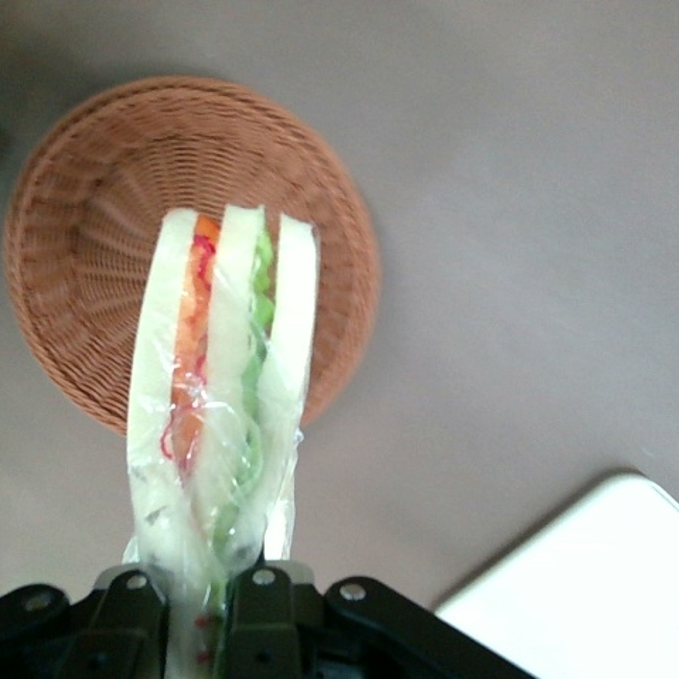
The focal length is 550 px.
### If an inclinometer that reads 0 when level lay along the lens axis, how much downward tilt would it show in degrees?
72

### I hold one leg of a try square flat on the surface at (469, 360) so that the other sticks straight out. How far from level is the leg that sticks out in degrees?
90

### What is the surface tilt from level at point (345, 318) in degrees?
60

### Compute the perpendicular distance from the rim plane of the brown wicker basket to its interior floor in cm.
4.5

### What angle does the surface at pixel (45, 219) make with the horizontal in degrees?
58

